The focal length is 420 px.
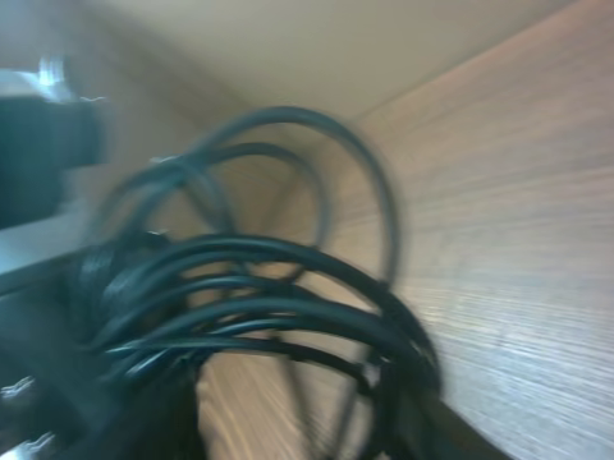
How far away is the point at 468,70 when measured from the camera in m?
0.546

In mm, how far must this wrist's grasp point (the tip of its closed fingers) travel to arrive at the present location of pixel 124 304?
59

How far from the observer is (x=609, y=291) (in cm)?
25.6

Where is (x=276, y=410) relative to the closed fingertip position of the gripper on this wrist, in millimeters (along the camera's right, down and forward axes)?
(-32, 181, 397)

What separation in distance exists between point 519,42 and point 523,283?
12.54 inches

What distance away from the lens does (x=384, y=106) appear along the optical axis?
0.731 metres

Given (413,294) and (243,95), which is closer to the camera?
(413,294)

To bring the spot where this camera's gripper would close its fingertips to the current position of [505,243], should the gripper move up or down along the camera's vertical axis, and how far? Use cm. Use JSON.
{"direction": "up", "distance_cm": 2.4}

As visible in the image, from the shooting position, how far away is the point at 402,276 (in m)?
0.432

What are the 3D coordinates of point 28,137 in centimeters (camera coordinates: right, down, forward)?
(-8.1, -2.7, 11.7)

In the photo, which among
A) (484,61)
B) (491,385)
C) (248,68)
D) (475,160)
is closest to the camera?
(491,385)

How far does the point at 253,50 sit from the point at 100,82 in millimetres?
350

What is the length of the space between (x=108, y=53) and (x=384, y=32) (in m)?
0.607

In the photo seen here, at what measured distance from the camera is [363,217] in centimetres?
57.3

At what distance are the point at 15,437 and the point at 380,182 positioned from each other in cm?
51.6

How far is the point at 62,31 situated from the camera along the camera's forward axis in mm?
841

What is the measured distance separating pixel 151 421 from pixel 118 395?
4.2cm

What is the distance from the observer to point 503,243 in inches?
13.58

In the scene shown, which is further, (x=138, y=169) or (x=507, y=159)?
(x=138, y=169)

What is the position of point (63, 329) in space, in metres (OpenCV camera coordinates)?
(-0.068, 0.027, 0.112)

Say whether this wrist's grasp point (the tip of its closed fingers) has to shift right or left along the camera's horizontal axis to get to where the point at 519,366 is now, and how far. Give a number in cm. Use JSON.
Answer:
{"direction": "right", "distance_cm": 14.4}

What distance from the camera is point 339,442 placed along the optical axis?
1.242 ft

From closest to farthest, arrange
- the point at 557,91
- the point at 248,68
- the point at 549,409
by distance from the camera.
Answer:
the point at 549,409 < the point at 557,91 < the point at 248,68

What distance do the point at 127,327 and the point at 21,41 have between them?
974mm

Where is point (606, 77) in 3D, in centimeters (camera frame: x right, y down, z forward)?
(24.7, -12.6, 34.8)

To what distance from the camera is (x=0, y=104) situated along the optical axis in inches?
4.25

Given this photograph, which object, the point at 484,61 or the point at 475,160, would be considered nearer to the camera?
the point at 475,160
